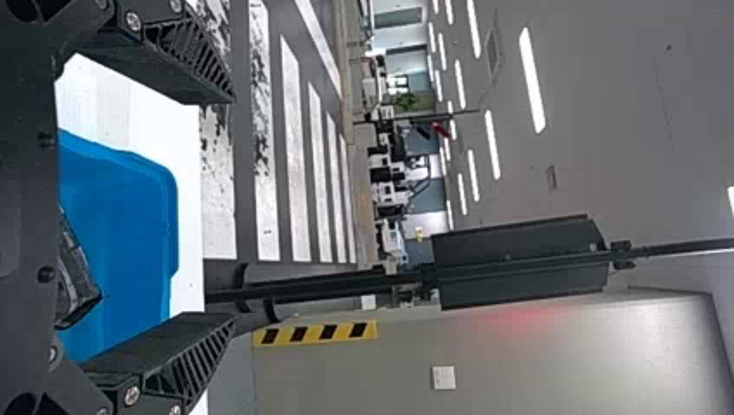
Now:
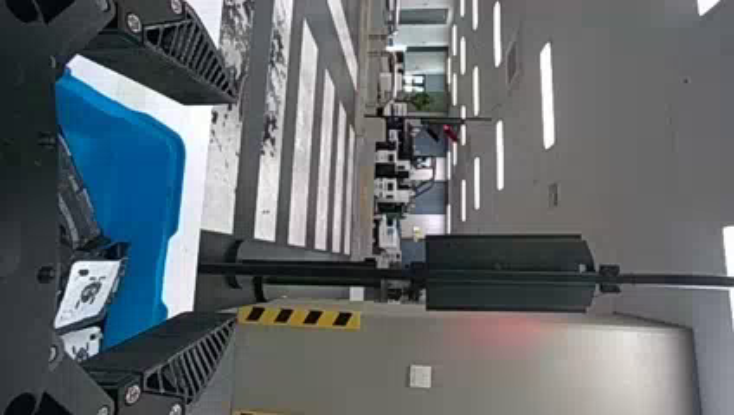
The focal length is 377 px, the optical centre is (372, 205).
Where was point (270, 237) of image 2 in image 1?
[275, 257]
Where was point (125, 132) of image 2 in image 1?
[110, 173]
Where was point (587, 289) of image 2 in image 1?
[601, 268]
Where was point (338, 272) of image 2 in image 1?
[347, 283]
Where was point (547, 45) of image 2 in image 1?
[525, 30]
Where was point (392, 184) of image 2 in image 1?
[388, 187]
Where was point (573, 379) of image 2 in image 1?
[599, 360]
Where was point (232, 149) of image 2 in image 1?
[226, 174]
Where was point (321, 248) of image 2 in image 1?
[327, 260]
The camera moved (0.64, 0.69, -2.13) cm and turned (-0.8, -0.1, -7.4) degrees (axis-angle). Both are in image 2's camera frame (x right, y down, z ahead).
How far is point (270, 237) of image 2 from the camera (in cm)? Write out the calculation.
Match in image 1: (275, 257)
Lens distortion: small
With the camera's turn undone = (275, 257) rotated by (0.8, 0.1, 7.4) degrees = (270, 239)
Disparity in y = 239 - 237 = 2 px, too small to triangulate
Estimated depth ≈ 297.4 cm
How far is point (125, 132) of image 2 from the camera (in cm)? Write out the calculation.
Match in image 1: (110, 173)
Lens distortion: small
With the camera's turn undone = (110, 173) rotated by (0.8, 0.1, 7.4) degrees = (117, 134)
Disparity in x = 117 - 125 = -8 px, too small to triangulate
Estimated depth ≈ 40.2 cm
